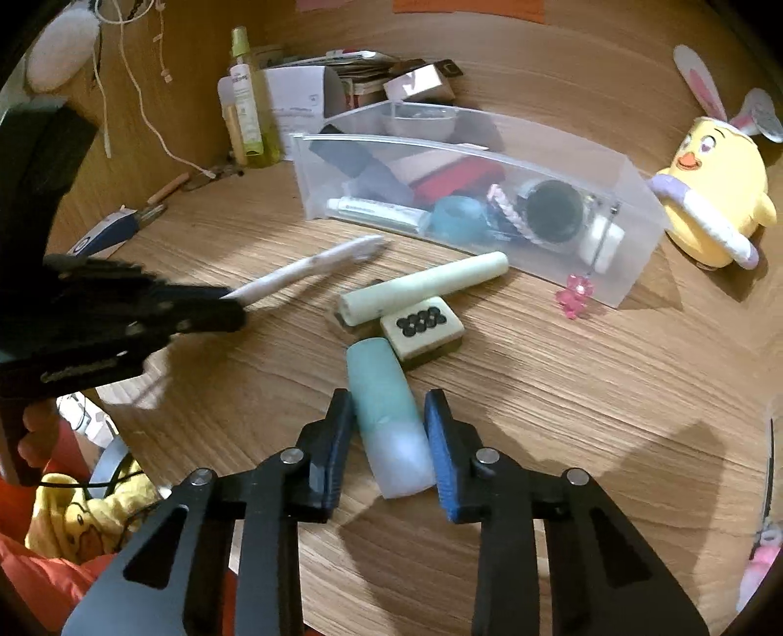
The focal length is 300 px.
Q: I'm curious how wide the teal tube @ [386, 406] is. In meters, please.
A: Maybe 0.023 meters.
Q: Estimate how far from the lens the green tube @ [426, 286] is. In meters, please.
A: Looks like 0.150 meters.
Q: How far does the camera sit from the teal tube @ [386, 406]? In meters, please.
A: Around 0.111 meters.
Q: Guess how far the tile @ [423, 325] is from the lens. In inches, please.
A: Around 5.5 inches.
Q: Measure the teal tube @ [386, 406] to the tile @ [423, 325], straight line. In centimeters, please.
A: Roughly 4.5 centimeters.
